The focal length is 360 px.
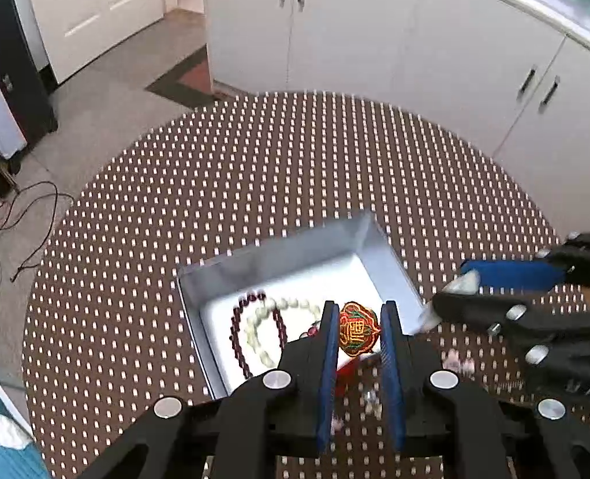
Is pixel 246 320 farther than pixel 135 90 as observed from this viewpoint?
No

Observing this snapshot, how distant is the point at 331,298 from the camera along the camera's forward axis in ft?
0.924

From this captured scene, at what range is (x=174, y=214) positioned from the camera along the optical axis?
0.320 m

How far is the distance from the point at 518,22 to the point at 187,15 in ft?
6.652

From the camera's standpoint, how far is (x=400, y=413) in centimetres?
7.3

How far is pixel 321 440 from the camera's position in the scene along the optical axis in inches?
2.72

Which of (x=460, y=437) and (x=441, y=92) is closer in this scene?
(x=460, y=437)

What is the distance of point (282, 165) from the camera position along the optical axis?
1.150ft

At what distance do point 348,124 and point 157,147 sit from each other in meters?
0.215

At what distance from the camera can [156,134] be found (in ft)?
1.207

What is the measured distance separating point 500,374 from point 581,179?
95.2 cm

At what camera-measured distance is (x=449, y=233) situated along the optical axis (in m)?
0.317

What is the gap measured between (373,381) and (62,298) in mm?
278

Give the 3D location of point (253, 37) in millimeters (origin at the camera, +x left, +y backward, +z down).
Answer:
(174, -1103, -701)

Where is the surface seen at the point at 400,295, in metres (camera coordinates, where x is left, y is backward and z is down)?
(-0.072, -0.237, 0.039)

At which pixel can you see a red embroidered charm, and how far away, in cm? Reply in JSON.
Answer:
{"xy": [358, 328], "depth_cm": 12.3}

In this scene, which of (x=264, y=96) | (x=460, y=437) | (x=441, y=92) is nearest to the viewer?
(x=460, y=437)

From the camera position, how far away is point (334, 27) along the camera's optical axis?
36.20 inches
